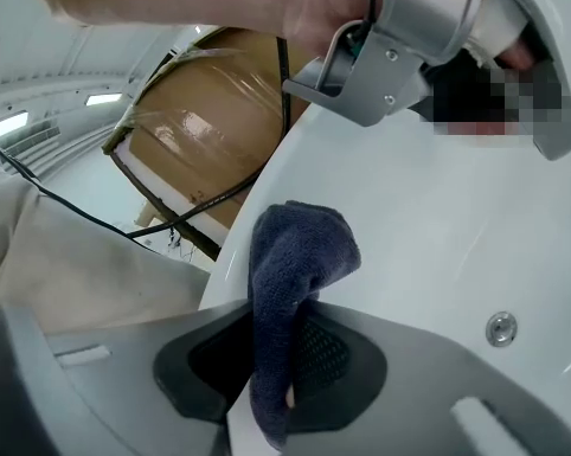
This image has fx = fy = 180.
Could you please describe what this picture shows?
A gripper holds a dark blue cloth over a smooth white basin with a round metal fitting, with a large cardboard box and another metallic device nearby.
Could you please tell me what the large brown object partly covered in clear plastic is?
A cardboard box
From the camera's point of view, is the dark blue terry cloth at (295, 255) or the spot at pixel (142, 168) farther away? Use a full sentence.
Comparing how far the spot at pixel (142, 168) and the dark blue terry cloth at (295, 255) are from the camera, the farther is the spot at pixel (142, 168).
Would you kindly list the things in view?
A gripper, a cloth, a white basin, a round metal fitting, a cardboard box, black cables, ceiling lights and part of a person's arm.
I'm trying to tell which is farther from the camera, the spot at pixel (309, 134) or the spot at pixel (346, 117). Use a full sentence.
Comparing how far the spot at pixel (309, 134) and the spot at pixel (346, 117) are from the camera, the farther is the spot at pixel (309, 134).
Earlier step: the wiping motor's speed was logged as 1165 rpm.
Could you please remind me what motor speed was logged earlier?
1165 rpm
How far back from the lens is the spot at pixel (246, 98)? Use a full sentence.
The spot at pixel (246, 98) has a depth from the camera of 170 mm.
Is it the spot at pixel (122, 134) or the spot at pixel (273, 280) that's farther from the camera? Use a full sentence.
Of the spot at pixel (122, 134) and the spot at pixel (273, 280), the camera is farther from the spot at pixel (122, 134).
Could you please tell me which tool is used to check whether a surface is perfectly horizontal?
A spirit level
